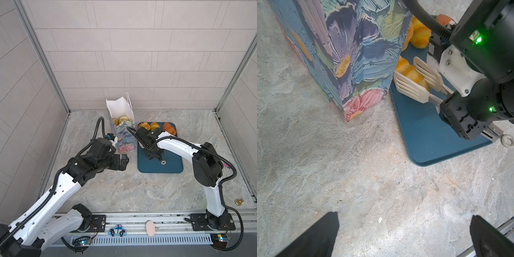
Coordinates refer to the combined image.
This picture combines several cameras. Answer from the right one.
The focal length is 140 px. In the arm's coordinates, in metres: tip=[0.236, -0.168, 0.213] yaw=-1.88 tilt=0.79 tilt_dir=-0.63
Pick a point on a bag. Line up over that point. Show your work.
Bag: pixel (351, 44)
Spot straight below the gripper: (371, 193)
Offset right in the image ~ -0.046 m
Offset up in the image ~ 0.146 m
Image right, in the arm's axes = (cos(yaw), sin(yaw)) = (cos(-1.88), sin(-1.88)) = (-0.304, -0.953)
Image up, in the arm's axes = (-sin(yaw), cos(yaw)) = (0.953, -0.304)
Move = offset right * image right + offset up * image up = -0.046 * (-0.304, -0.953) + 0.146 * (0.953, -0.304) = (0.153, -0.001) m
Goal = tip + move = (0.236, -0.168) + (0.153, -0.001) = (0.389, -0.169) m
Length of the move = sqrt(0.153**2 + (-0.001)**2) = 0.153 m
Lined up to begin with (within 0.02 m)? 0.153 >= 0.02, so no
